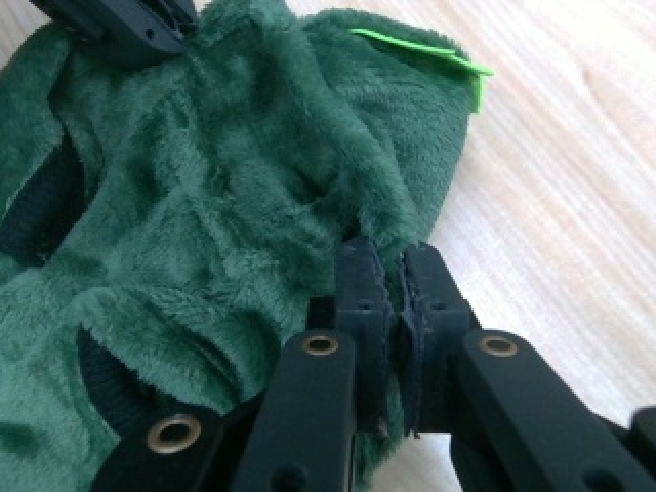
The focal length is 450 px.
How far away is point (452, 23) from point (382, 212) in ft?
0.379

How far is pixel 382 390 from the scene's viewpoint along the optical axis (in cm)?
7.6

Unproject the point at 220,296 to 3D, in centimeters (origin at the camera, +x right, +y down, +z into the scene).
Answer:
(-2.5, 1.2, 10.6)

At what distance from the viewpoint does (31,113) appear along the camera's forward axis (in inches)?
4.78

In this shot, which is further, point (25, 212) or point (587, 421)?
point (25, 212)

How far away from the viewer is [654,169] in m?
0.152

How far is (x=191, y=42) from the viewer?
0.125 m

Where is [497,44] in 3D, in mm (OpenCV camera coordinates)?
(66, -79, 171)

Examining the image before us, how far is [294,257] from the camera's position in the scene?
0.111 m

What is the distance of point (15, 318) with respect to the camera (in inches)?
4.75

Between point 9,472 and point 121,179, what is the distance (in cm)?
7.4

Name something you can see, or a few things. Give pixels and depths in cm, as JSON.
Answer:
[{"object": "tag", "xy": [425, 50], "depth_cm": 11.6}, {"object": "fleece", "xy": [199, 206], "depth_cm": 11.4}]

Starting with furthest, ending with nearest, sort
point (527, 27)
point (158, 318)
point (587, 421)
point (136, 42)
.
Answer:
point (527, 27)
point (136, 42)
point (158, 318)
point (587, 421)

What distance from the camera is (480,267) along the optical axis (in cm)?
14.7

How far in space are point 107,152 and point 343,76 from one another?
2.76 inches

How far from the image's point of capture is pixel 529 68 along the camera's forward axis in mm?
167

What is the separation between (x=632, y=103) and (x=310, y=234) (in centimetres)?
13.6

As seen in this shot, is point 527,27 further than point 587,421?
Yes
